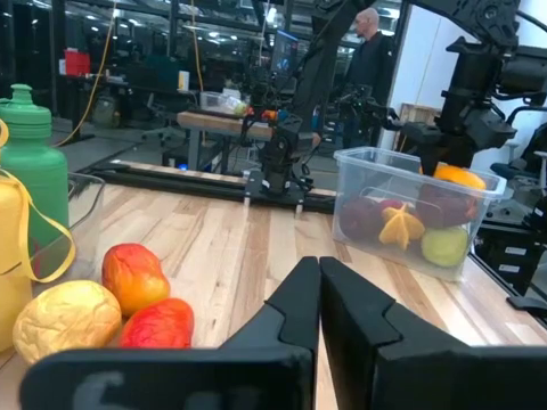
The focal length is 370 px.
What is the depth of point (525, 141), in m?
3.491
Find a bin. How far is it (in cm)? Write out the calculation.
Position in the image: (437, 206)
Edge pixels: (336, 196), (477, 228)
Span in the image = √((477 − 336)² + (228 − 196)²) = 145 px
Physical span ≈ 21.7 cm
Depth = focal length × physical span / span in the image = 370 × 21.7 / 145 = 55.4 cm
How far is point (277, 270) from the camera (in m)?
0.513
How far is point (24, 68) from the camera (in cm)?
424.1
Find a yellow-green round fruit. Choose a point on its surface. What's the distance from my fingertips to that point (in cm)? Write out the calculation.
Where the fingertips would meet: at (322, 273), depth ≈ 11.0 cm
Yellow-green round fruit: at (443, 244), depth ≈ 55.1 cm
Forward = object depth − fingertip depth = 55.1 − 11.0 = 44.1 cm
Right of the fingertips ≈ 22.2 cm
Down from the fingertips ≈ 3.4 cm
Distance = √(forward² + right² + down²) = √(44.1² + 22.2² + 3.4²) = 49.5 cm
